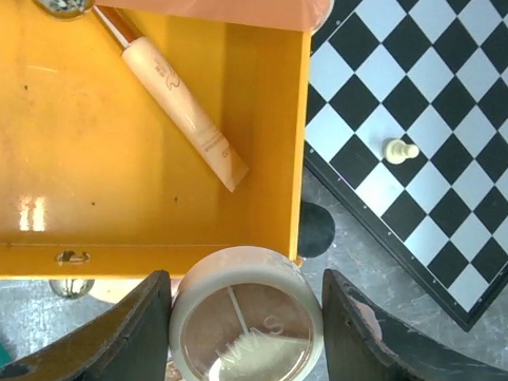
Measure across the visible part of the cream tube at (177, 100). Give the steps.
Actual size ≈ 9.7 cm
Edges: (130, 42), (241, 180)
Size in the image = √((241 − 130)² + (180 − 42)²) = 177 px
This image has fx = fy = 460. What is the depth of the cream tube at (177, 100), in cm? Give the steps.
Depth = focal length × actual size / size in the image = 460 × 9.7 / 177 = 25.2 cm
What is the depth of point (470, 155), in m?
0.425
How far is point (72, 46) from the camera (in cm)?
25.2
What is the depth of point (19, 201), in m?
0.254
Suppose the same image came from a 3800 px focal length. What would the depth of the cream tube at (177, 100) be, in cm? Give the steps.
Depth = focal length × actual size / size in the image = 3800 × 9.7 / 177 = 208.2 cm
